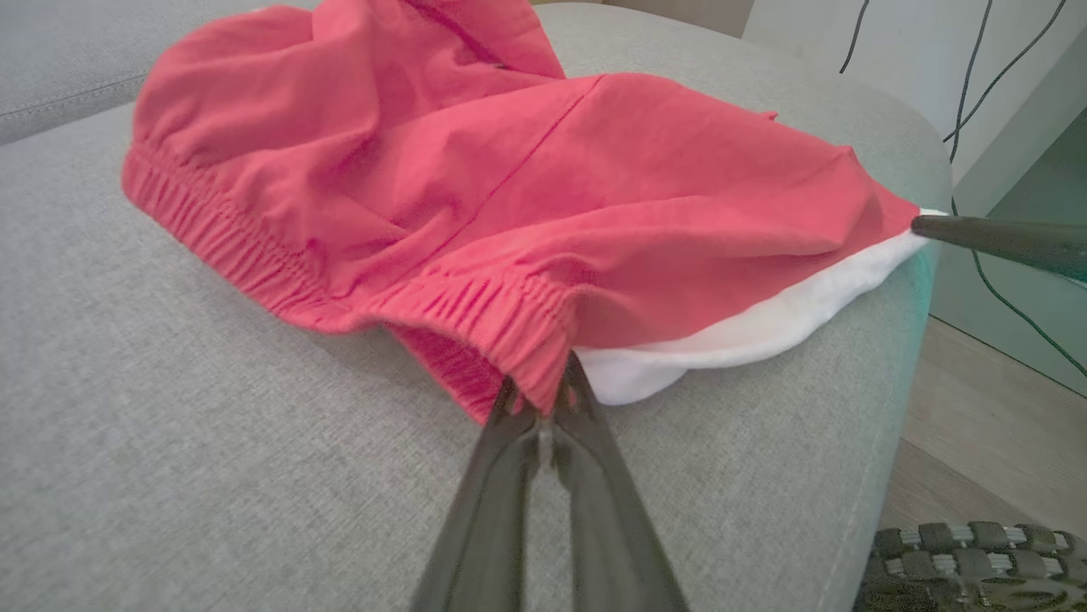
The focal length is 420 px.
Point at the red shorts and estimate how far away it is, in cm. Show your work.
Pixel: (509, 195)
Endpoints: (160, 56), (793, 343)
Span in pixels = √((793 - 160)² + (343 - 56)²) = 695 px
True span ≈ 23.8 cm
Depth = focal length × true span / span in pixels = 420 × 23.8 / 695 = 14.4 cm
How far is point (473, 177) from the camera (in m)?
0.15
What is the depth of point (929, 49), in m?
0.69
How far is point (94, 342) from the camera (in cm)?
12.8
